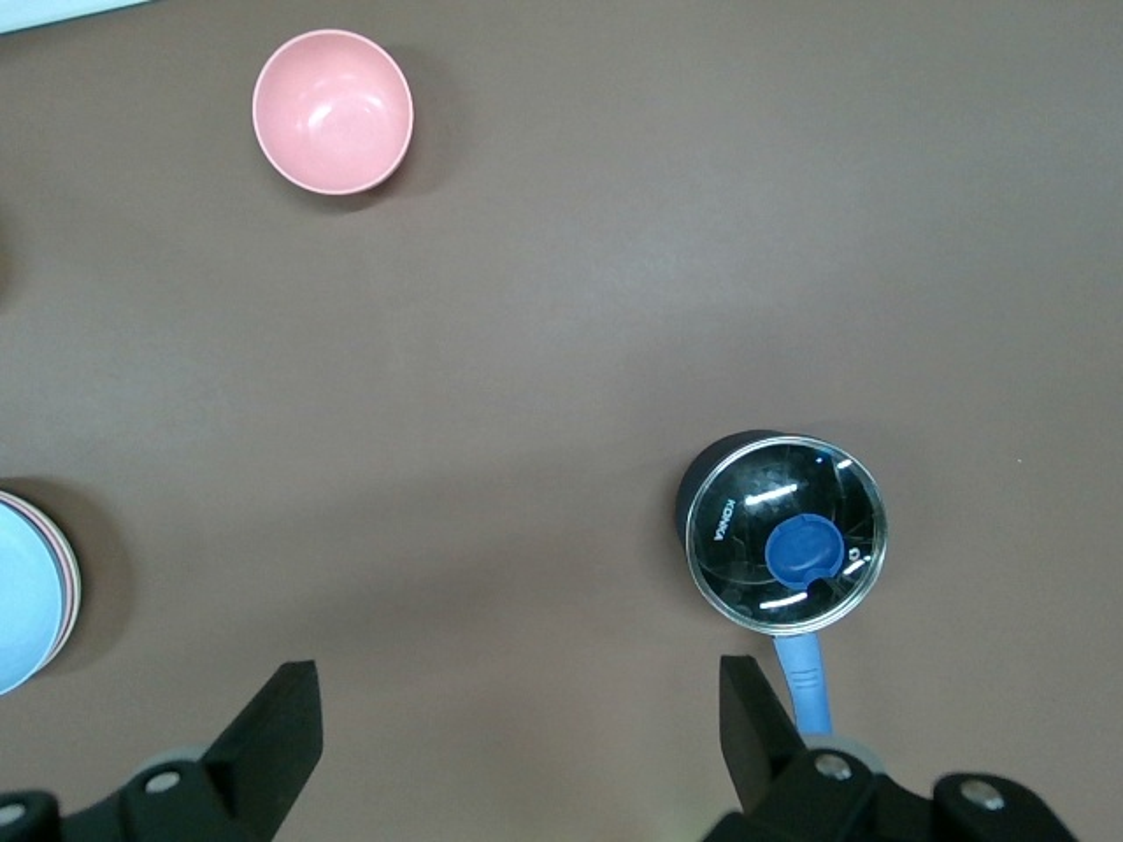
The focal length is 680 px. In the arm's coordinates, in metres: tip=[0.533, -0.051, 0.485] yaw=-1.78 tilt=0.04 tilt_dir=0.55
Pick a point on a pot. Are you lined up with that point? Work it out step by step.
Pot: at (788, 532)
Going straight down, the gripper lands at: (563, 440)
Offset right in the image ≈ 0.180 m
Offset up in the image ≈ -0.062 m
Image right, in the arm's axes = (cos(yaw), sin(yaw)) = (cos(-1.78), sin(-1.78)) = (-0.208, -0.978)
Image up, in the arm's axes = (-sin(yaw), cos(yaw)) = (0.978, -0.208)
Move = offset right × image right + offset up × image up = 0.180 × (-0.208, -0.978) + (-0.062) × (0.978, -0.208) = (-0.098, -0.163) m
New position = tip + move = (0.533, -0.051) + (-0.098, -0.163) = (0.435, -0.214) m
Length of the move = √((-0.098)² + (-0.163)²) = 0.190 m
Lined up (within 0.02 m)? 0.190 ≥ 0.02, so no
